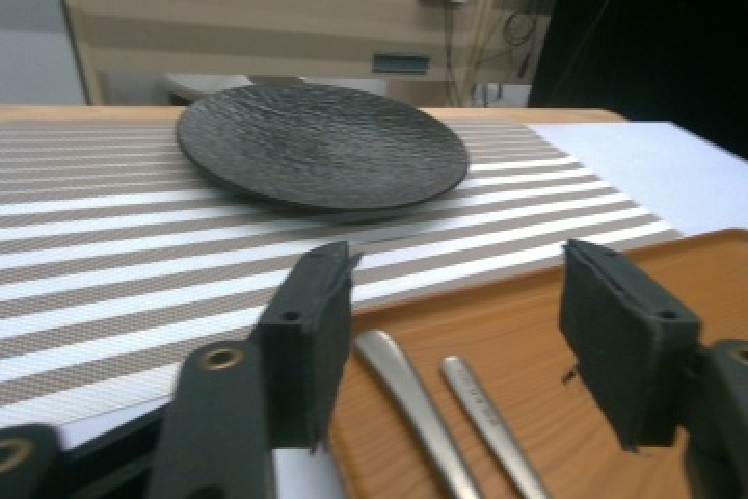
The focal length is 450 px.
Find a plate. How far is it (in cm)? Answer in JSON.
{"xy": [318, 146], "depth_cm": 34.1}
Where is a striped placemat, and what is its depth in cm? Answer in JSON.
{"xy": [131, 263], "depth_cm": 21.9}
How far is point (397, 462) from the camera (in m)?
0.161
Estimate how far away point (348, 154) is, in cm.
33.9
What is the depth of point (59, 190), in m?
0.254
